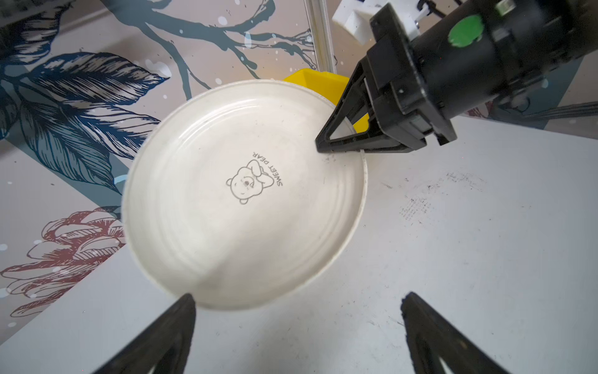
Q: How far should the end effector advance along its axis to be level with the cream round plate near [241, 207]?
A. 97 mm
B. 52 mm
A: A
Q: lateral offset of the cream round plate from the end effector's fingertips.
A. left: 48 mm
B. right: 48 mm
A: A
